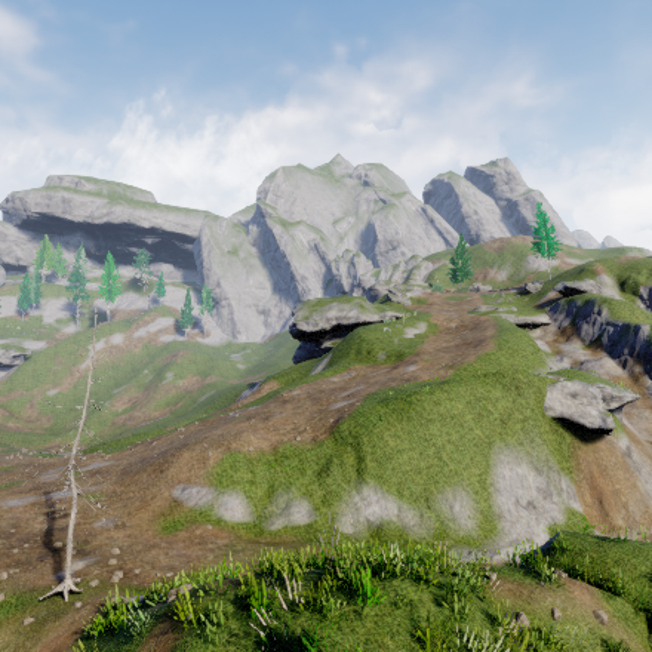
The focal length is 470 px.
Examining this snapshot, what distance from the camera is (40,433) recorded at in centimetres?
7397

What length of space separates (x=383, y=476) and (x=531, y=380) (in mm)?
9998

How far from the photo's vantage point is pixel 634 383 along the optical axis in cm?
3505

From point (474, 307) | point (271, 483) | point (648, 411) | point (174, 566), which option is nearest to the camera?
point (174, 566)

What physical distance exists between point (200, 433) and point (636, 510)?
23.5m

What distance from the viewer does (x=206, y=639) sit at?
390 inches

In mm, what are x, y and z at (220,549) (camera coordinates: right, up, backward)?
(-4261, -8754, -19846)

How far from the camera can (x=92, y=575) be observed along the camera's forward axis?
16982 mm

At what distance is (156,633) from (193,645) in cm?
148

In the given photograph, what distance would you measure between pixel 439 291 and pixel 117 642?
63578mm

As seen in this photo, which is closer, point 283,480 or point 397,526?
point 397,526

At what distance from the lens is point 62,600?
15211 mm

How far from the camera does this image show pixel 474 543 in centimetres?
2198

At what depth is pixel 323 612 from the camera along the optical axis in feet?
33.1

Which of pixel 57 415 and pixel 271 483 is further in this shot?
pixel 57 415

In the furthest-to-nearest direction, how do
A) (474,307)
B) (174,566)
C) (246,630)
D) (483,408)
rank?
(474,307), (483,408), (174,566), (246,630)

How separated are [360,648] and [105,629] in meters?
7.15

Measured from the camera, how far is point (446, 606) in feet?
35.9

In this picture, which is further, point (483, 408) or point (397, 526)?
point (483, 408)

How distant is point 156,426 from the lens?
70.0 metres

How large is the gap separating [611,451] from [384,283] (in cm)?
5540

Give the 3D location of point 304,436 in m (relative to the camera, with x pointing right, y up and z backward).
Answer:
(-1.25, -6.04, -27.40)

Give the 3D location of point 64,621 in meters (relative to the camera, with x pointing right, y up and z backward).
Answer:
(-7.40, -8.24, -14.13)
